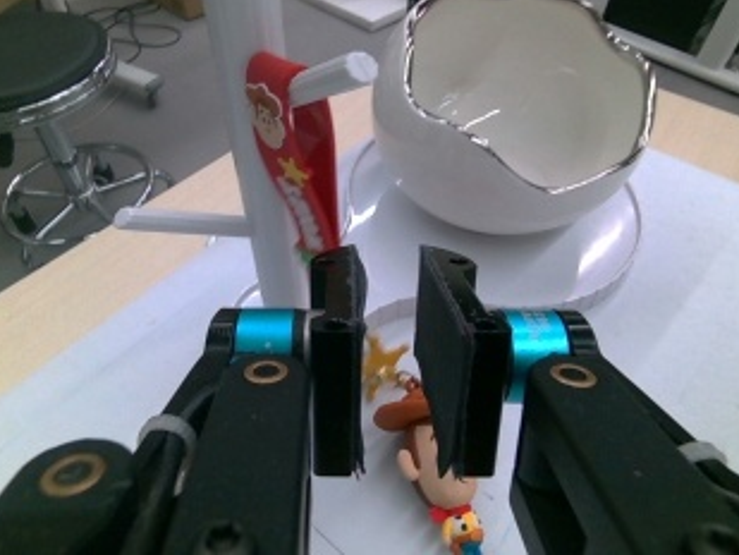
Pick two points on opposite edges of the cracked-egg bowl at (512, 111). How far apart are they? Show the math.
Real span: about 13.3 cm
Opposite edges: (374, 107), (654, 107)
Span in pixels = 654 - 374 = 280 px
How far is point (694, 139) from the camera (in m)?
0.386
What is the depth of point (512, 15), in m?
0.269
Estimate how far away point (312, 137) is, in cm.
13.9
